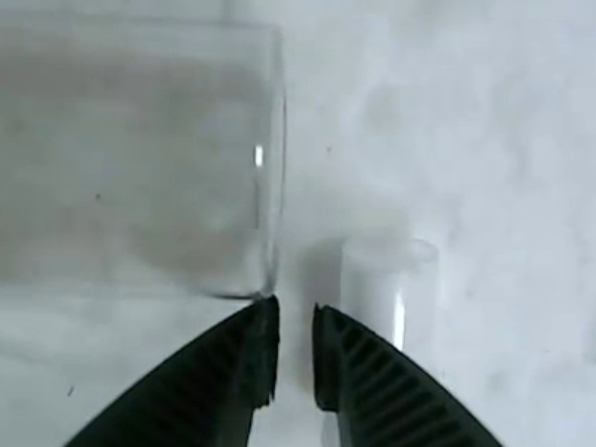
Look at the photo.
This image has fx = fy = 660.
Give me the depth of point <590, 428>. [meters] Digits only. 0.142
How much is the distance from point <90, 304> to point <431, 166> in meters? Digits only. 0.073
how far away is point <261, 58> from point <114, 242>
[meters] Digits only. 0.046
